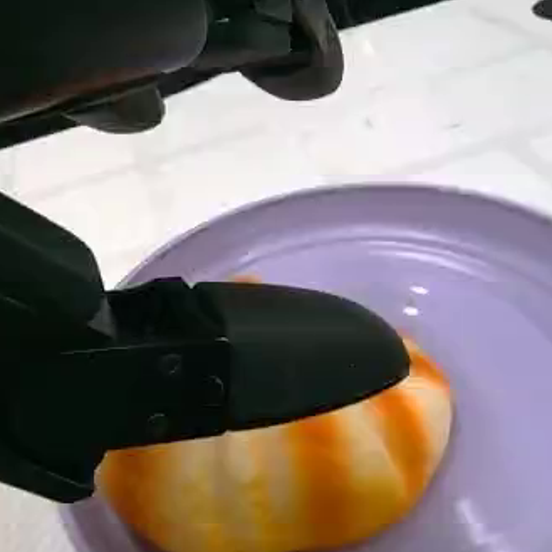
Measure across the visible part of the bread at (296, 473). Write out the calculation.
Physical span ≈ 9.7 cm
Opposite edges: (141, 534), (452, 413)
Apparent span = sqrt((452 - 141)^2 + (534 - 413)^2) = 334 px
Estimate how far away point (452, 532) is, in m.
0.184
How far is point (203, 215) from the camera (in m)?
0.346
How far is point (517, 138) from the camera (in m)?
0.351
